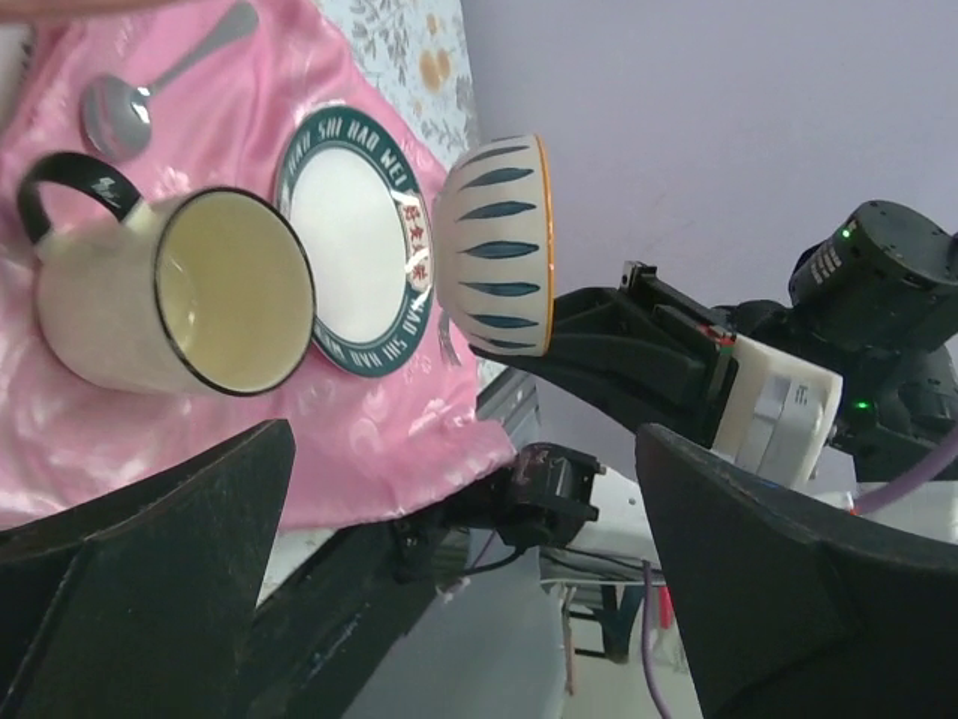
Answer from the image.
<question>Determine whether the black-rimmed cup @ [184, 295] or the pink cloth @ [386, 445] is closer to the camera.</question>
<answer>The black-rimmed cup is closer to the camera.</answer>
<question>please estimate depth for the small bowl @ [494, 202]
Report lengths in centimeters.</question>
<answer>Depth: 25 centimeters.</answer>
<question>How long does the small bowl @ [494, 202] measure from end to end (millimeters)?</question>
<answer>Best guess, 95 millimeters.</answer>
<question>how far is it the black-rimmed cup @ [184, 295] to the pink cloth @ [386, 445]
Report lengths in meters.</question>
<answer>Just about 0.22 meters.</answer>
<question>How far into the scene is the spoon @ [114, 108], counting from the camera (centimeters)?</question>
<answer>I'd say 27 centimeters.</answer>
